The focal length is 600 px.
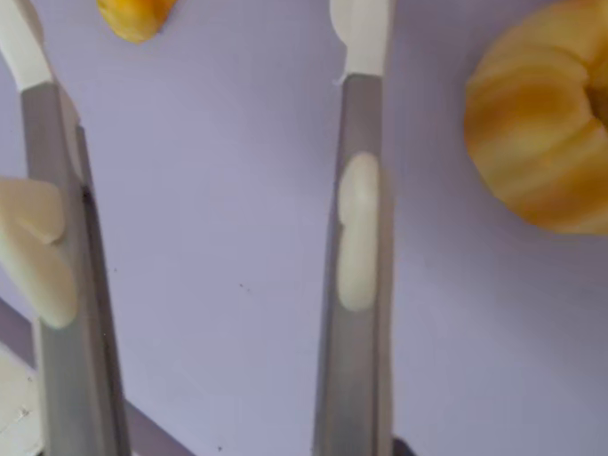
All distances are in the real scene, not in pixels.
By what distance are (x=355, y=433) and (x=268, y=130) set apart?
0.186 meters

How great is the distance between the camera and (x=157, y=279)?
0.244 m

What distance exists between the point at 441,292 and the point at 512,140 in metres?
0.063

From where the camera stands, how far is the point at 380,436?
0.271 feet

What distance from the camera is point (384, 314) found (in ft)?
0.287

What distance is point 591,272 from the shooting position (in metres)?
0.269

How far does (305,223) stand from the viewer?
25.4 centimetres

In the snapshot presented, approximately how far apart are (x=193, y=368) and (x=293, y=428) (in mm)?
45

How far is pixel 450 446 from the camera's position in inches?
10.08

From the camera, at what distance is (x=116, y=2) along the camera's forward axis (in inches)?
8.98

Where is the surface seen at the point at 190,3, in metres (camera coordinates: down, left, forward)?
(-0.094, 0.051, 0.255)

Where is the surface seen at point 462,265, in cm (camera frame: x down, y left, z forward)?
(1.2, -6.3, 26.2)

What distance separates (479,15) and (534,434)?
0.163 metres

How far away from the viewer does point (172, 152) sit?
0.249m

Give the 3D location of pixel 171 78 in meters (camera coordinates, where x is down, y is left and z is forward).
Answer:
(-0.061, 0.059, 0.251)

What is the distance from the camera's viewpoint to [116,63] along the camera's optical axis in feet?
0.814

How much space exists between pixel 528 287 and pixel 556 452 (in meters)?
0.059

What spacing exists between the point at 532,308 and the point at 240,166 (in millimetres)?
130
